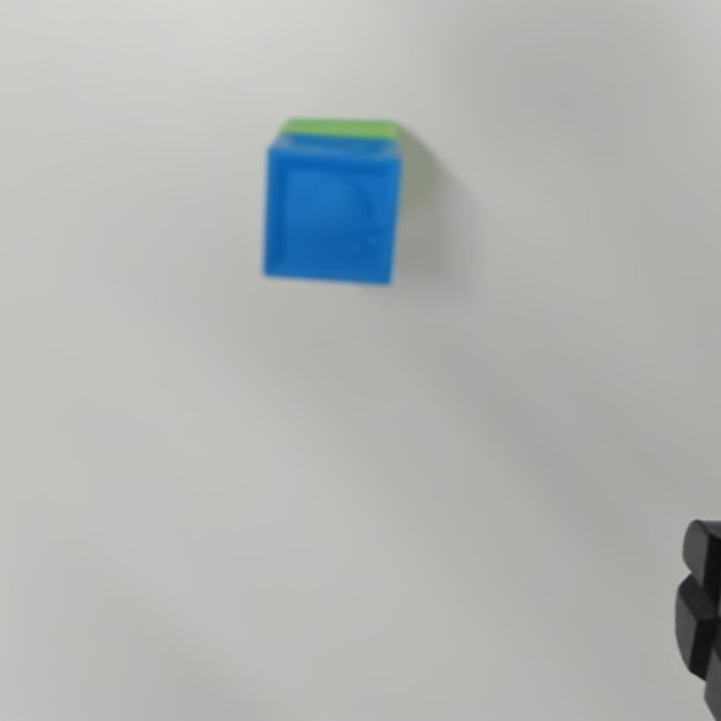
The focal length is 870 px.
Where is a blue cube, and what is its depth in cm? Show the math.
Location: (332, 201)
Opposite edges: (269, 202), (396, 212)
Apparent span = sqrt((396 - 269)**2 + (212 - 202)**2) = 127 px
Real span ~ 5.2 cm
Distance = focal length * real span / apparent span = 870 * 5.2 / 127 = 35.6 cm
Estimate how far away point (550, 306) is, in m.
0.481
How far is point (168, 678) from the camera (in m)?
0.544
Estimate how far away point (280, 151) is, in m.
0.351
